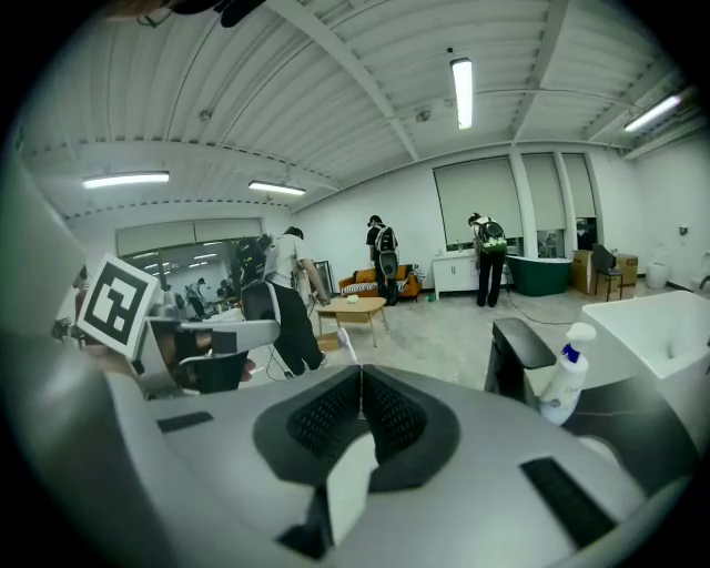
### Is the point at (414, 405) located more distant from the camera compared to the point at (508, 313)? True or false?
false

### Is the point at (414, 239) located more distant from the camera compared to the point at (367, 144)? True or false?
true

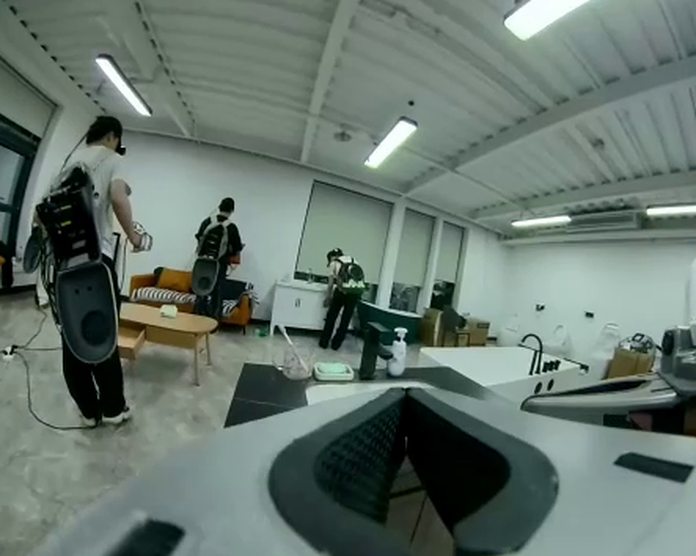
### Is the point at (473, 123) located more distant from the camera compared to the point at (227, 259)? True or false?
false

### Is the point at (525, 101) located more distant from the camera compared to the point at (509, 319)? True or false?
false

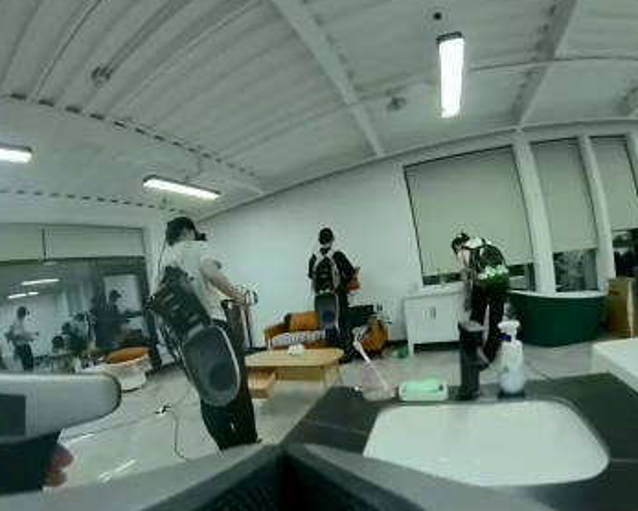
### Is the point at (534, 353) located more distant from the camera compared to the point at (136, 208)? True or false?
false

### Is the point at (432, 245) located more distant from the camera compared to the point at (344, 61)? True or false?
true

